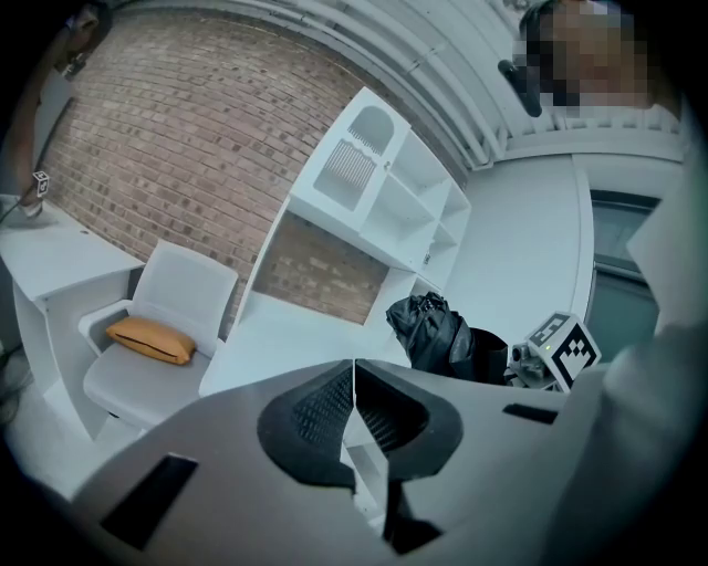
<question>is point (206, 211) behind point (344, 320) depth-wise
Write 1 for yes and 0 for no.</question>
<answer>0</answer>
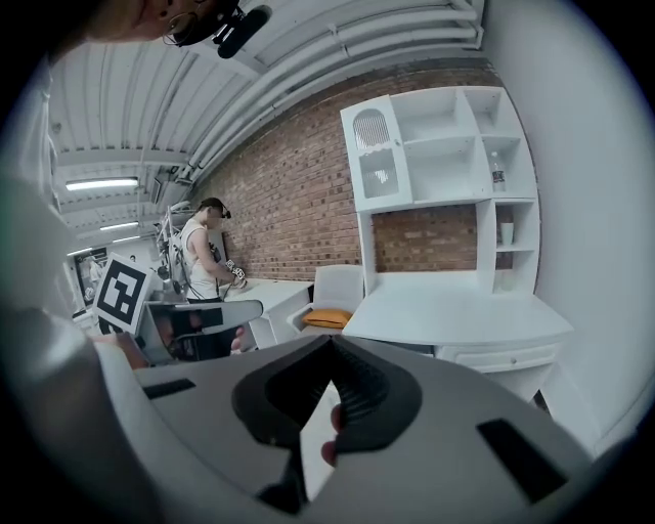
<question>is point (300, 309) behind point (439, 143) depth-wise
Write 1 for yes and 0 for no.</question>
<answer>1</answer>
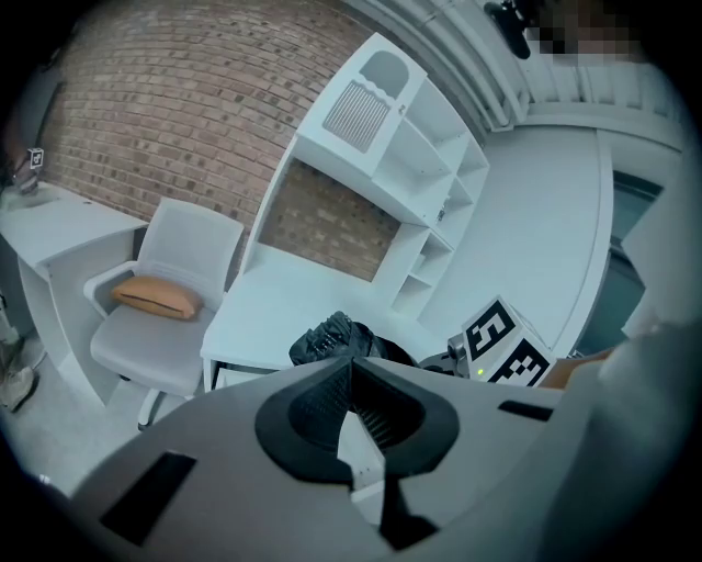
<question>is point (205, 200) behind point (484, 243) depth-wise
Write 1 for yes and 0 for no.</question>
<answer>0</answer>
